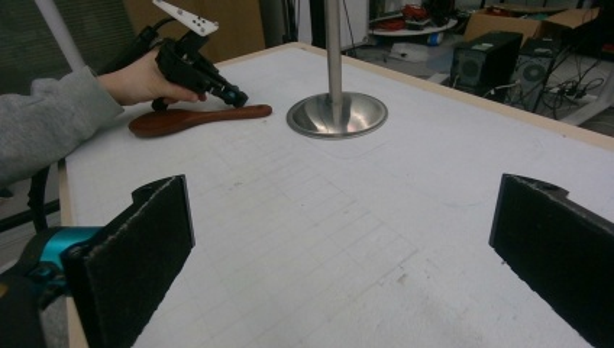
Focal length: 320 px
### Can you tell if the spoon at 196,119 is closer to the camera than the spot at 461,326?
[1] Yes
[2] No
2

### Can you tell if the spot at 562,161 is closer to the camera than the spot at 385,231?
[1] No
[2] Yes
1

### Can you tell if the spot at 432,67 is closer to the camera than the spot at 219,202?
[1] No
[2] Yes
1

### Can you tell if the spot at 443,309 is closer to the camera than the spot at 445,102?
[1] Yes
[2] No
1

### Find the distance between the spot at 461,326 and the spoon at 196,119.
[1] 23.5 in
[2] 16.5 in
2

